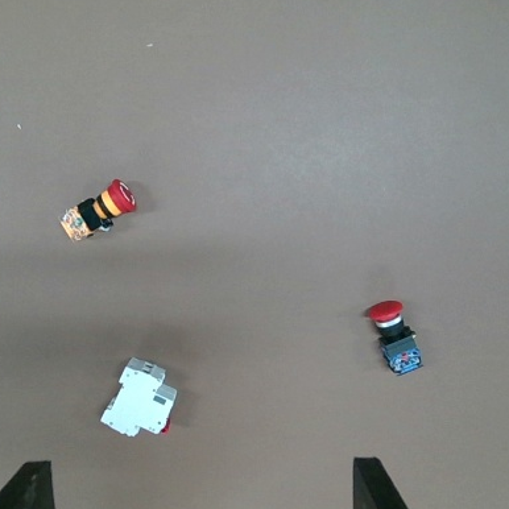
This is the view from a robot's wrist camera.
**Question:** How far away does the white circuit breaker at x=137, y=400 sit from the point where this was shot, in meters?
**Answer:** 0.566 meters

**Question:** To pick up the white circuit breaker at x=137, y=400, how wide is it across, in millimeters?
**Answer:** 63 millimeters

